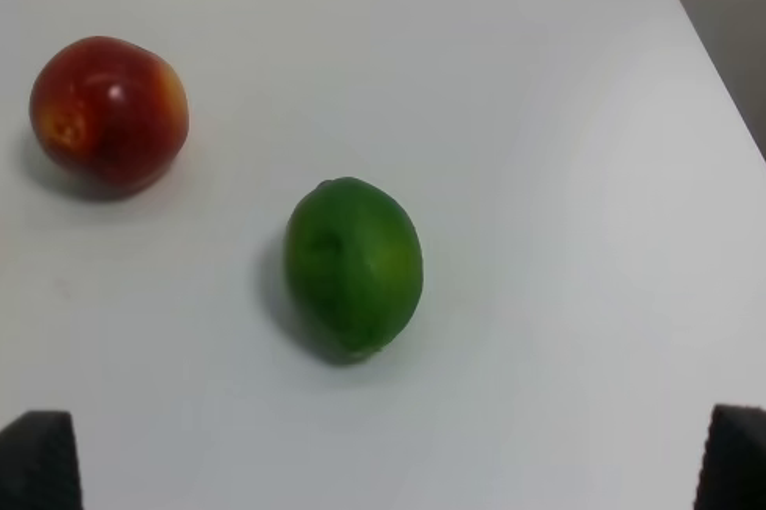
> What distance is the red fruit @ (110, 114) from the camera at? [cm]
Depth: 47.9 cm.
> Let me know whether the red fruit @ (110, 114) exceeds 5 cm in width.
Yes
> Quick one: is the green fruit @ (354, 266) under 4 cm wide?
No
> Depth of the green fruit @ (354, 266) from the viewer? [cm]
The camera is 42.2 cm from the green fruit @ (354, 266).
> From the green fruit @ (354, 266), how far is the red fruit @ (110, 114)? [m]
Around 0.155 m.
